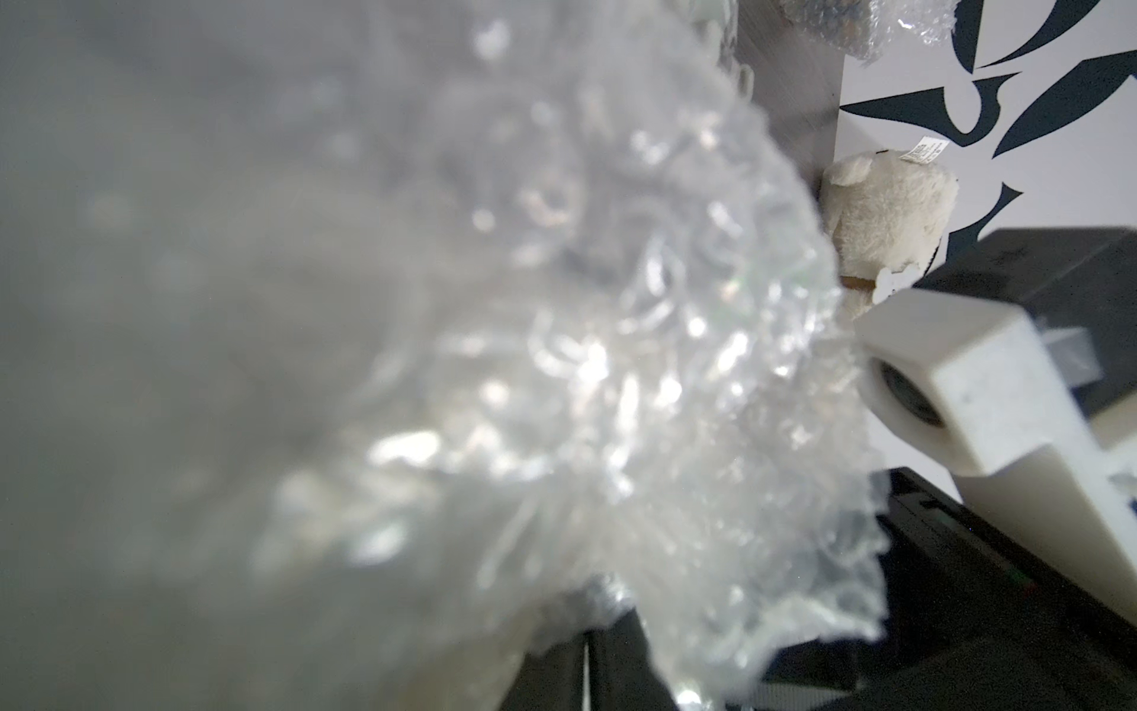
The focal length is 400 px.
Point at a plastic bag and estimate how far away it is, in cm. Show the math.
Pixel: (858, 25)
Edge pixels: (803, 30), (952, 30)
Apparent size = 952 - 803 = 149 px
Physical size ~ 9.7 cm
Depth = focal length * physical size / apparent size = 400 * 9.7 / 149 = 26.0 cm
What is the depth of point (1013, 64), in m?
0.452
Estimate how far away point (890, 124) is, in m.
0.520
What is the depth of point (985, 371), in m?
0.073
